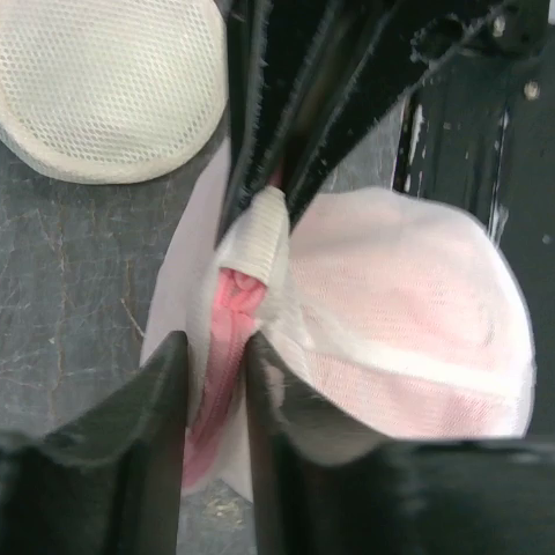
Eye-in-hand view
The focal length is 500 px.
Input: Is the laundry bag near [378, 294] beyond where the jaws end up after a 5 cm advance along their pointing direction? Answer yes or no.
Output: no
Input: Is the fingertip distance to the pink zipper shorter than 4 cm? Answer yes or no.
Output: yes
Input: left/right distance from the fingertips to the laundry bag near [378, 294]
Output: right 6.0 cm
